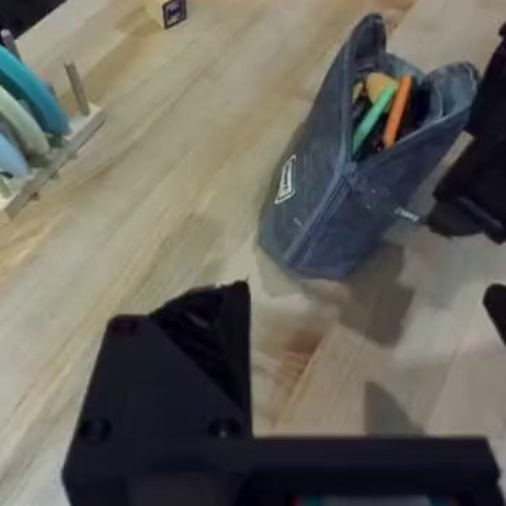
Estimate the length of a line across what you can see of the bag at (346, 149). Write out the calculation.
True size ~ 10.3 cm
Edges: (300, 125), (419, 188)
Size in the image = sqrt((419 - 300)**2 + (188 - 125)**2) = 135 px
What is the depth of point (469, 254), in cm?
42.7
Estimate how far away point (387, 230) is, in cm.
43.2
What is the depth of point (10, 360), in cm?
36.2
